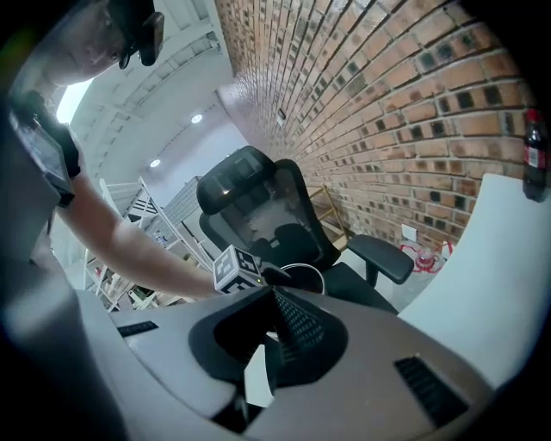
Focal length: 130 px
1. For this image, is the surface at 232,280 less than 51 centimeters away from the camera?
yep
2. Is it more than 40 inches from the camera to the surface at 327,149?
nope
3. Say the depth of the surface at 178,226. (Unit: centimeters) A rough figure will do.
~248 centimeters
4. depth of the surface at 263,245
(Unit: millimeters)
~567 millimeters
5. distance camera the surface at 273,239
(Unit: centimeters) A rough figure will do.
~56 centimeters
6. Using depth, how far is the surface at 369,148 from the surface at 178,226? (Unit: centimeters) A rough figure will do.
~323 centimeters
